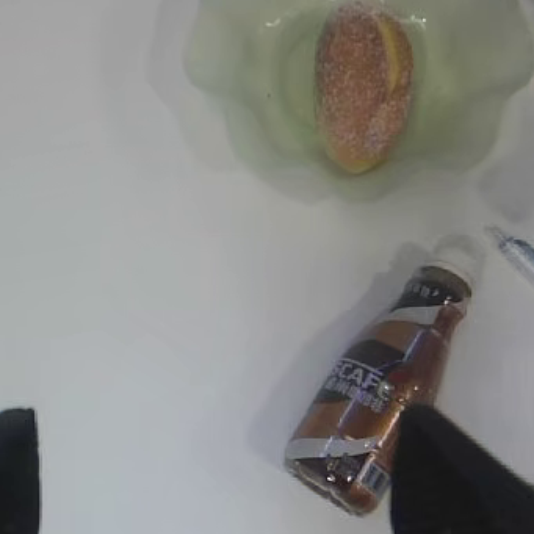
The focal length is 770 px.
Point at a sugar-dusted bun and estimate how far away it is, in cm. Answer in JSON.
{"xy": [365, 50], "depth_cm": 47.5}
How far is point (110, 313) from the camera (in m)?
0.503
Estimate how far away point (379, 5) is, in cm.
55.1
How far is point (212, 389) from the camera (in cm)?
48.4
